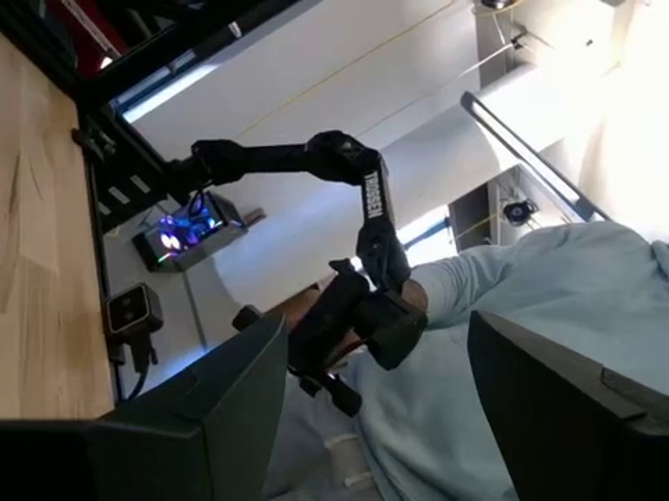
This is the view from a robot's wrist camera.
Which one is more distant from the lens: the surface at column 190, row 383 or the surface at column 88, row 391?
the surface at column 88, row 391

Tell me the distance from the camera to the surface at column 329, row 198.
roughly 352.6 cm

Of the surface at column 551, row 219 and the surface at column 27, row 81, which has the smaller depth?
the surface at column 27, row 81

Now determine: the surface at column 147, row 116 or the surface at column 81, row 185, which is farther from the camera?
the surface at column 147, row 116

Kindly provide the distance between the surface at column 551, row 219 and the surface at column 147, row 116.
roughly 324.8 cm

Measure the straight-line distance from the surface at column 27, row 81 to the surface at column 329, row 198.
roughly 297.6 cm

